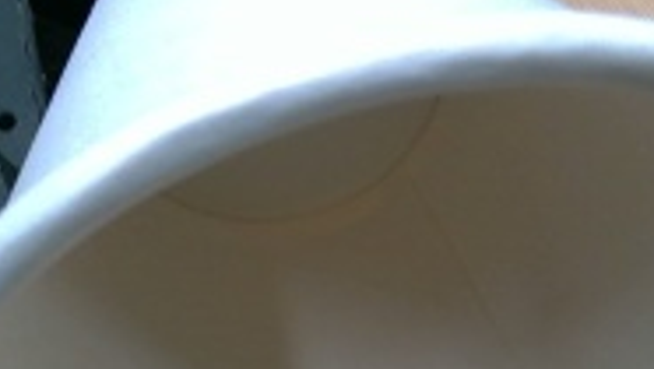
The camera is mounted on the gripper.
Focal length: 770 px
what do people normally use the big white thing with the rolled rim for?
it looks like a disposable cup, which is normally used for holding drinks.
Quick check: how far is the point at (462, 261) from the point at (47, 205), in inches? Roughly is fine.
The distance separating the point at (462, 261) and the point at (47, 205) is roughly 3in.
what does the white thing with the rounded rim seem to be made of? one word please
paper
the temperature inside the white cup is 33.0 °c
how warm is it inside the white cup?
33.0 °c
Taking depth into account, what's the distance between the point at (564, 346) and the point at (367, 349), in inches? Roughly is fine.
The distance from the point at (564, 346) to the point at (367, 349) is 1in.
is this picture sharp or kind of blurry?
it's kind of blurry, with soft edges and not much fine detail.
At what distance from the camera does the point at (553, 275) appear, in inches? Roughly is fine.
The distance from the camera to the point at (553, 275) is 4in.
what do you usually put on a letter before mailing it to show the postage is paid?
a stamp
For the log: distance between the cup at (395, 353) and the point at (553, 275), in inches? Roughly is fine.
The distance from the cup at (395, 353) to the point at (553, 275) is 1in.
